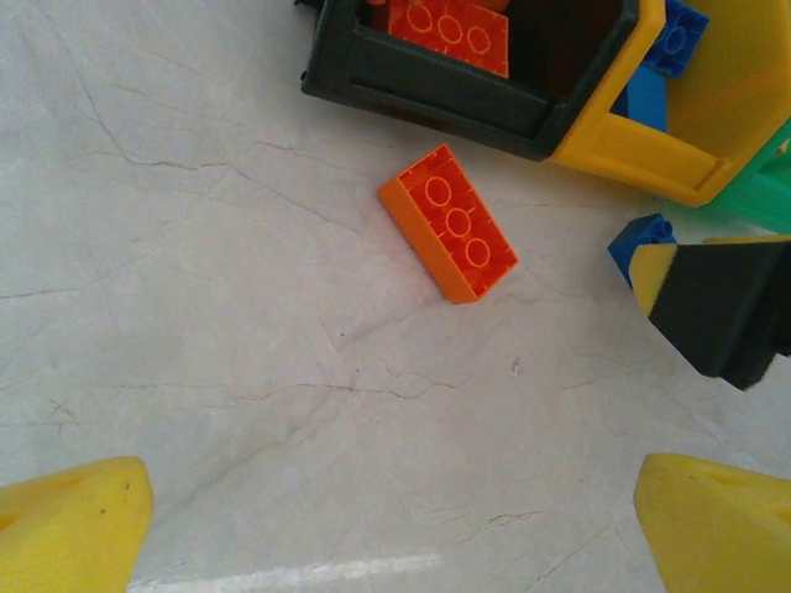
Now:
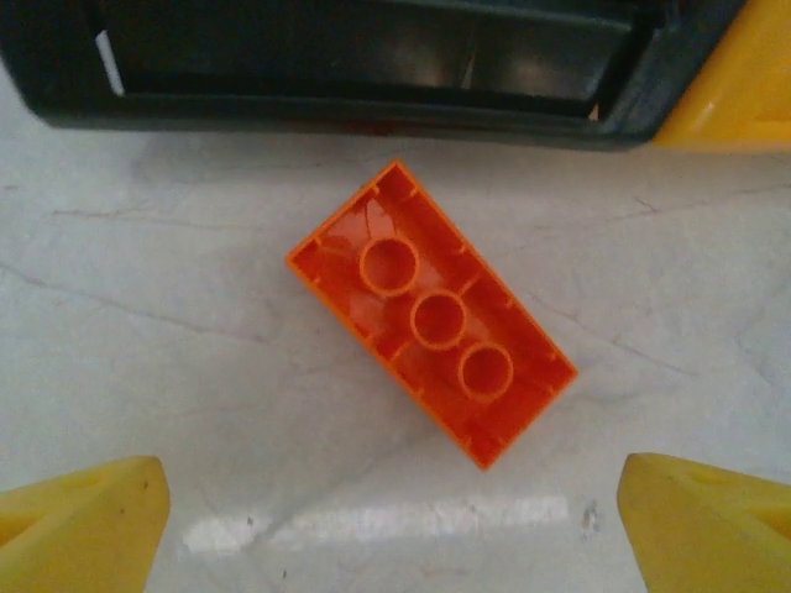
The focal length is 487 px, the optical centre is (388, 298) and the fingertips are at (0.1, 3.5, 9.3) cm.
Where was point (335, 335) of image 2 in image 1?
[393, 237]
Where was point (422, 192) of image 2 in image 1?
[455, 159]
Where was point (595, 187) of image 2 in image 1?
[517, 186]
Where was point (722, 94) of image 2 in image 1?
[579, 138]
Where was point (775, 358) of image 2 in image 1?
[600, 295]
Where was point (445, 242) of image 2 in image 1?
[461, 187]
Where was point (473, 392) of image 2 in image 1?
[472, 262]
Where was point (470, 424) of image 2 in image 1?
[472, 276]
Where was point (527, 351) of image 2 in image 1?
[495, 247]
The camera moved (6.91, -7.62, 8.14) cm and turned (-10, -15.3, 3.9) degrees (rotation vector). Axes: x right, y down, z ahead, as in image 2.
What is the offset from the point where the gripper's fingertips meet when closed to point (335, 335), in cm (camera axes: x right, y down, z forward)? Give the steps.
Match in image 1: (393, 237)
Lens distortion: small
Without the rotation = (393, 237) rotated by (10, 15.3, -3.9) degrees = (522, 138)
Disparity in y = 138 - 335 = -197 px
Pixels from centre = 138 - 298 = -160 px
Depth = (focal length · move down - pixels from centre · move ahead) / disparity = (487 · (-7.62) - (-160) · 8.14) / (-197) = (-3710.94 - (-1302.4)) / (-197) = -2408.54 / (-197) = 12.2 cm
Right of the camera = (x - centre x) · depth / focal length = (335 - 388) · 12.2 / 487 = -1.3 cm
Down from the camera = (y - centre y) · depth / focal length = (335 - 298) · 12.2 / 487 = 0.9 cm
From the fingertips = (right, down, depth) - fingertips = (-1.3, 0.9, 12.2) - (0.1, 3.5, 9.3) = (-1.4, -2.6, 2.9) cm
If I closed now, would that point be between the fingertips? no
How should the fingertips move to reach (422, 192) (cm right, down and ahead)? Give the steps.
Match in image 1: (455, 159)
Lens distortion: small
Without the rotation = (455, 159) rotated by (10, 15.3, -3.9) degrees = (592, 36)
Disparity in x = 592 - 422 = 170 px
Pixels from centre = 592 - 388 = 204 px
Depth = (focal length · move right - pixels from centre · move ahead) / disparity = (487 · 6.91 - 204 · 8.14) / 170 = (3365.17 - 1660.56) / 170 = 1704.61 / 170 = 10.0 cm
Right of the camera = (x - centre x) · depth / focal length = (422 - 388) · 10.0 / 487 = 0.7 cm
Down from the camera = (y - centre y) · depth / focal length = (192 - 298) · 10.0 / 487 = -2.2 cm
From the fingertips = (right, down, depth) - fingertips = (0.7, -2.2, 10.0) - (0.1, 3.5, 9.3) = (0.6, -5.7, 0.7) cm
If I closed now, would that point be between the fingertips? no
